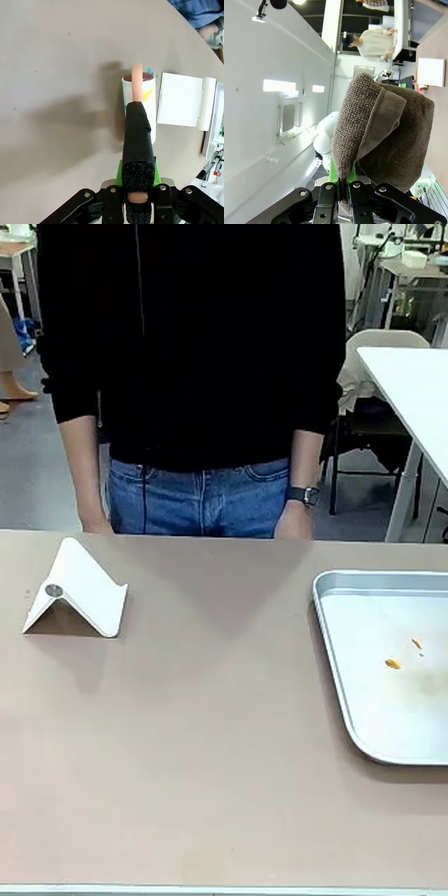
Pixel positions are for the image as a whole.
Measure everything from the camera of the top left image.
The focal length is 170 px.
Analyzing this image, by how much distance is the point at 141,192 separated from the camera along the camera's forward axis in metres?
0.10

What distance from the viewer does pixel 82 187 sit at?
0.22 meters

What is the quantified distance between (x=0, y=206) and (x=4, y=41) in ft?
0.56

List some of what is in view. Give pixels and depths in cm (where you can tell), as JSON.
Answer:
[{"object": "tiny blue scrap", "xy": [149, 71]}, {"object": "white folded stand", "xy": [180, 98], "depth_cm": 31.4}, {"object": "roll", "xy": [146, 100]}]

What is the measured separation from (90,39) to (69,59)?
0.04 meters

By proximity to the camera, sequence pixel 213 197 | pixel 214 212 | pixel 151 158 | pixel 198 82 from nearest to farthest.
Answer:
pixel 214 212
pixel 151 158
pixel 198 82
pixel 213 197

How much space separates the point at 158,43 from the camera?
294 millimetres

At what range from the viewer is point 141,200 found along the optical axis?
9.4cm

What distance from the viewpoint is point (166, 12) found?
30.1 centimetres

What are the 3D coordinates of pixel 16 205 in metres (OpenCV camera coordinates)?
(-0.113, 0.106, 0.153)

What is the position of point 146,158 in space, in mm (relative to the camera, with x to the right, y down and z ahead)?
(20, 27, 96)

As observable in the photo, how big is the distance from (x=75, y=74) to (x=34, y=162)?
109mm

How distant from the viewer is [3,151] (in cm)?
14.2

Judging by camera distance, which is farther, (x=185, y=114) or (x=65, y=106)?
(x=185, y=114)

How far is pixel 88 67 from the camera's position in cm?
20.0

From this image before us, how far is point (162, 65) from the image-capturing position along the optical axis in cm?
31.5

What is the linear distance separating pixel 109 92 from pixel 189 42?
32.0cm

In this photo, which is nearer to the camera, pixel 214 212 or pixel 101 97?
pixel 214 212
